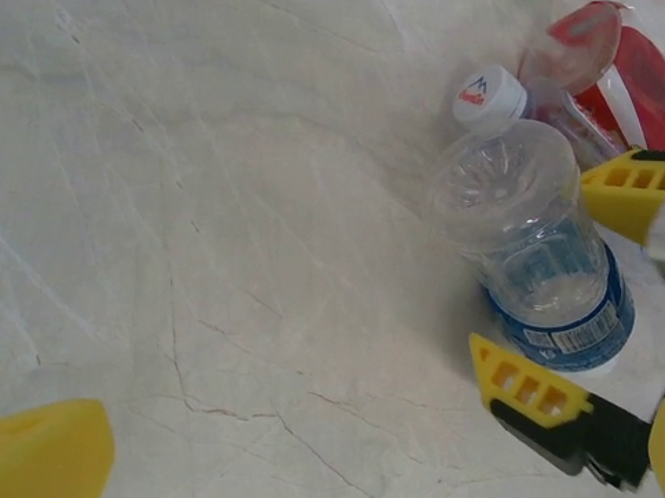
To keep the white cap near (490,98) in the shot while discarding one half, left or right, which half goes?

Left.

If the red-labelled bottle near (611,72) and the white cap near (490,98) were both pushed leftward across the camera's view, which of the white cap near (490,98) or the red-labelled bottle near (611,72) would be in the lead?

The white cap.

